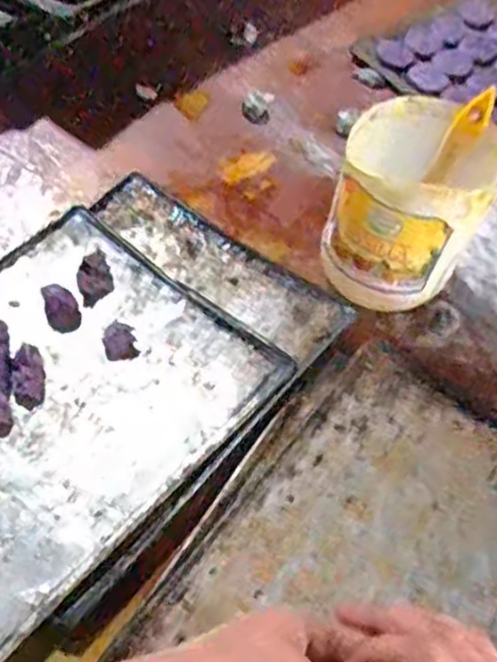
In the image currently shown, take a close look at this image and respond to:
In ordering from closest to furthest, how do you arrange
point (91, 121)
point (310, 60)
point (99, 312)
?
point (99, 312)
point (91, 121)
point (310, 60)

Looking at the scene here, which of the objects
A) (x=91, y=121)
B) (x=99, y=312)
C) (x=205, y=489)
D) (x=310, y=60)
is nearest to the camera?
(x=205, y=489)

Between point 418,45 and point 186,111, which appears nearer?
point 186,111

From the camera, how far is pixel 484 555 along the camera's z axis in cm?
61.6

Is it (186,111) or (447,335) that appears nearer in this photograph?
(447,335)

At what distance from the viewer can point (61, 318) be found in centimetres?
71.3

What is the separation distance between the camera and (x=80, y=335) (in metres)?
0.713

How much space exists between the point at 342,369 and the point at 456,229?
0.167m

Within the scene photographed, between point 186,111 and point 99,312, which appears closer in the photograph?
point 99,312

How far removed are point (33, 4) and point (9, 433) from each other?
1.826 feet

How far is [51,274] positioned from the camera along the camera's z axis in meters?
0.741

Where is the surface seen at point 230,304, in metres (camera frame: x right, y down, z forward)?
(-0.022, -0.027, 0.767)

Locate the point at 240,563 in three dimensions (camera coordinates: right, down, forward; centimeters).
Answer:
(-0.7, 20.9, 59.1)

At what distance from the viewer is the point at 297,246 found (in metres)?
0.864

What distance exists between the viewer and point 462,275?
0.833 meters

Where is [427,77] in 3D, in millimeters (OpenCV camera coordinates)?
(236, -336, 1008)

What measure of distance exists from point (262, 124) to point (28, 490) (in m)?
0.580

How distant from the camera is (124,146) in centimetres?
89.9

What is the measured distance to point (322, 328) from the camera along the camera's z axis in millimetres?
745

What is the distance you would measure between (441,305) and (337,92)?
0.376 metres

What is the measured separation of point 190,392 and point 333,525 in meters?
0.192

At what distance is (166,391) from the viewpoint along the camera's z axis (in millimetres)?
688

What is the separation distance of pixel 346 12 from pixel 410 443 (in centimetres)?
72.6
